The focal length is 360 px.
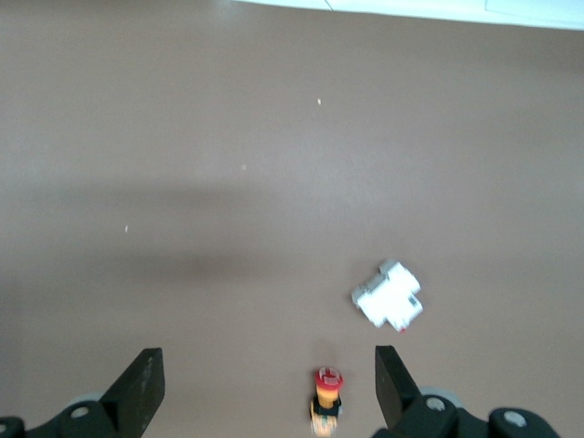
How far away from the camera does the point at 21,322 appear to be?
0.453 meters

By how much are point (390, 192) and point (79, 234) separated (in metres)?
0.403

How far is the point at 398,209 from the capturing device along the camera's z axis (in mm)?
481

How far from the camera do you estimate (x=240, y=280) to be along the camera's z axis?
18.59 inches

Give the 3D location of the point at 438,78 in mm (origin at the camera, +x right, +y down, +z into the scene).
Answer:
(192, -184, 470)

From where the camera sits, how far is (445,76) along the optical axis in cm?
47.1

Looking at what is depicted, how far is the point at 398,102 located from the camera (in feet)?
1.538

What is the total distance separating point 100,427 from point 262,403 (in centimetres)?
44.0

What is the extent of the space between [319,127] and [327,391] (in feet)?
1.118

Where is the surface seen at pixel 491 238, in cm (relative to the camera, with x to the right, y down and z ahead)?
(27.6, 2.7, 49.4)

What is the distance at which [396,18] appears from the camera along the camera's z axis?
460 millimetres

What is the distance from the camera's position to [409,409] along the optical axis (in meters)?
0.104

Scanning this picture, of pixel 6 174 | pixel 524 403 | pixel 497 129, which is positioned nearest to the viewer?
pixel 6 174

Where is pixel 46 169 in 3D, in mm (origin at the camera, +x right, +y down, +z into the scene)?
(-303, -61, 441)

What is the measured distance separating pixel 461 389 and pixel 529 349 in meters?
0.115

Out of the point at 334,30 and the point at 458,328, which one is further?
the point at 458,328

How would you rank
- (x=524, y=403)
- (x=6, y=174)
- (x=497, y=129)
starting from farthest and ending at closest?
(x=524, y=403)
(x=497, y=129)
(x=6, y=174)

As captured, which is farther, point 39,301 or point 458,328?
point 458,328

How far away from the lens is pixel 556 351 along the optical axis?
517mm

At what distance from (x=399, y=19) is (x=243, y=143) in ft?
0.840

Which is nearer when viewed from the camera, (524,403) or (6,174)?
(6,174)

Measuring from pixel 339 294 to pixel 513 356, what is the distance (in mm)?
276

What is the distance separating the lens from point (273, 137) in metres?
0.460
